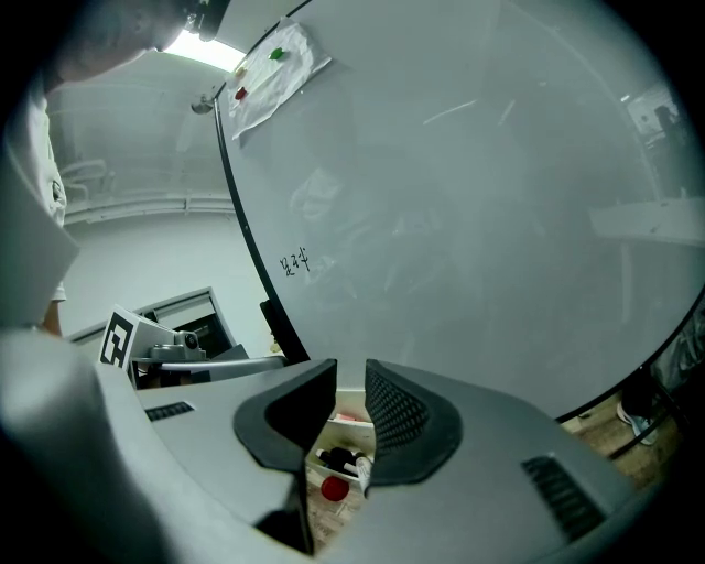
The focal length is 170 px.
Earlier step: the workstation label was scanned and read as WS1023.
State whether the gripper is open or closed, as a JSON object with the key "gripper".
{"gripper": "open"}
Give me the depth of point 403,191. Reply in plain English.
13.0 centimeters, roughly.
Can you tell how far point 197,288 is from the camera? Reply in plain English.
Somewhere near 155.6 centimeters.
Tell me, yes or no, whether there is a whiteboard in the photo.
Yes, there is a large whiteboard in the photo.
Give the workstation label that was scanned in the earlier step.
The scanned workstation label was WS1023.
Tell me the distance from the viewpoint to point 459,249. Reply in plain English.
Roughly 12.2 centimeters.
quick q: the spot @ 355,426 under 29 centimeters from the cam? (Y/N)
Y
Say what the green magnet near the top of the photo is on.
The green magnet is on a white sheet at the upper left corner of the whiteboard.
